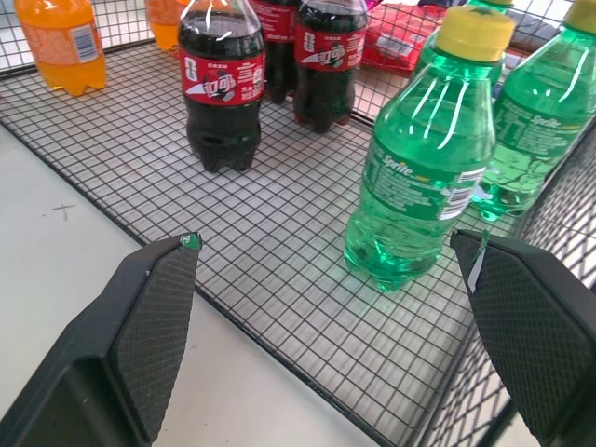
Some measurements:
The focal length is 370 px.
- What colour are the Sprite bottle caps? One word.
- Yellow
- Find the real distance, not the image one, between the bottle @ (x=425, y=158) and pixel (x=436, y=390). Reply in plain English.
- 13.1 cm
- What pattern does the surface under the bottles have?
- A wire grid
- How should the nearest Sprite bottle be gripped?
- Grip it gently but firmly around the body and keep it upright, so the soft plastic isn't crushed.
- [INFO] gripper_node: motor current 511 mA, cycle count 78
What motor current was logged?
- The logged motor current was 511 mA.
